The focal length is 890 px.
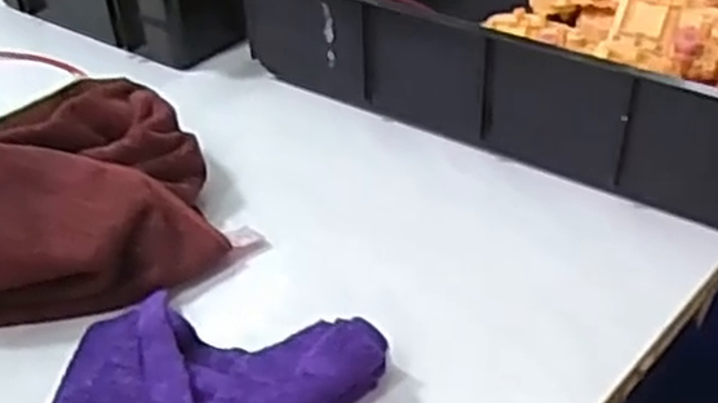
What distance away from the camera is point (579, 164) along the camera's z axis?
2.066 ft

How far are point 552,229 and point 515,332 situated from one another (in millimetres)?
115

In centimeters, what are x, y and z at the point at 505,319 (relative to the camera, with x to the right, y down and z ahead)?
(9.0, 7.3, 54.4)

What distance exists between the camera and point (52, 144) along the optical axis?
0.59 meters

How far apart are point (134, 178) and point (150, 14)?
0.26 m

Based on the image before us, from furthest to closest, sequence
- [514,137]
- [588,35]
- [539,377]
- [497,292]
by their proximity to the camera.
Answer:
[588,35]
[514,137]
[497,292]
[539,377]

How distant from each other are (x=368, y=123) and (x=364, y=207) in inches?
3.93

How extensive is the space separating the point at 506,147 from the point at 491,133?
1.6cm

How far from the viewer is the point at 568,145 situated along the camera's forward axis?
626mm

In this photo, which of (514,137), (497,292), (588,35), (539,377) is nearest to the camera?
(539,377)

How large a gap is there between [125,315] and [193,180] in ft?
0.42

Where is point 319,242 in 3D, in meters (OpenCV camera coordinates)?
(-0.027, 0.028, 0.607)

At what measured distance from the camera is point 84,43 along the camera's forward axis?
32.99 inches

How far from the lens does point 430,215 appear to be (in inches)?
25.08

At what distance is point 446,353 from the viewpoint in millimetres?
516

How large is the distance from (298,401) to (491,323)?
0.15m

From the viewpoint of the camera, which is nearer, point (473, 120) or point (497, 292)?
point (497, 292)

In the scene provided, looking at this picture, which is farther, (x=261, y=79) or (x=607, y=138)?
(x=261, y=79)

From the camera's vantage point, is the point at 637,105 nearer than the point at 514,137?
Yes

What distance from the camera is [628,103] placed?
57.7cm

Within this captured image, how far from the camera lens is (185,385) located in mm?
467

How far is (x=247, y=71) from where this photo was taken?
78.9 cm

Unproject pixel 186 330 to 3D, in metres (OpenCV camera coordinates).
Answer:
(-0.098, 0.073, 0.501)
